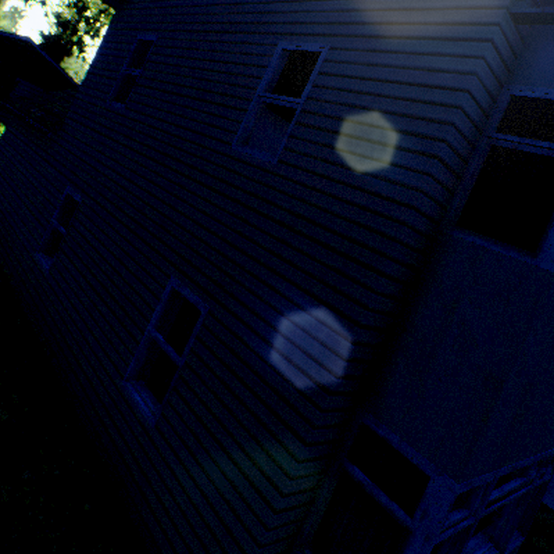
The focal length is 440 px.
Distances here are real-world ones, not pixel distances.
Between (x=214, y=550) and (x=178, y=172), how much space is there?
4814 millimetres

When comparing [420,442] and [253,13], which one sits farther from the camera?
[253,13]

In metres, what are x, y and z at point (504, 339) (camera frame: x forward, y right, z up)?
(3.57, 1.92, -0.52)

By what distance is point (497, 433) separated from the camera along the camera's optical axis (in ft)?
12.8

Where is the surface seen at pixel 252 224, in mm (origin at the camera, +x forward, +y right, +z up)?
(5389, -273, 652)

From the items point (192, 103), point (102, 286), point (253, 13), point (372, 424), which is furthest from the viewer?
point (102, 286)

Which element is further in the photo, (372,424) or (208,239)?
(208,239)

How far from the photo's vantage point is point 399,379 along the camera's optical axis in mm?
4209

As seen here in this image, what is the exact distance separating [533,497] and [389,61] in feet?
21.7

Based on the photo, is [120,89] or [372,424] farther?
[120,89]

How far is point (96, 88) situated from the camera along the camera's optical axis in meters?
10.3

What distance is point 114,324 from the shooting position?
713cm

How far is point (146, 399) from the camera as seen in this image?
6204mm

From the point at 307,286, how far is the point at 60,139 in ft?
29.8

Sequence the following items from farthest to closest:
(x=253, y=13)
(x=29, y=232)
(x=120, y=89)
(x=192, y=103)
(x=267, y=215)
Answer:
(x=29, y=232) > (x=120, y=89) > (x=192, y=103) > (x=253, y=13) > (x=267, y=215)

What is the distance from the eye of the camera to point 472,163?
4.05m

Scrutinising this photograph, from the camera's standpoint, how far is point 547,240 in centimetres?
344

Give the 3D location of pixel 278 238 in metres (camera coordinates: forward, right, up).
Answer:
(5.01, 0.04, 0.45)

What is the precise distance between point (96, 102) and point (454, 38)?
8.51m

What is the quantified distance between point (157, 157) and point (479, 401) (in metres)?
6.08

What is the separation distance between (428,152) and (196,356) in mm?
3540

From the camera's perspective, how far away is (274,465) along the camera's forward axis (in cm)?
439

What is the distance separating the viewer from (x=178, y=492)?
5267mm
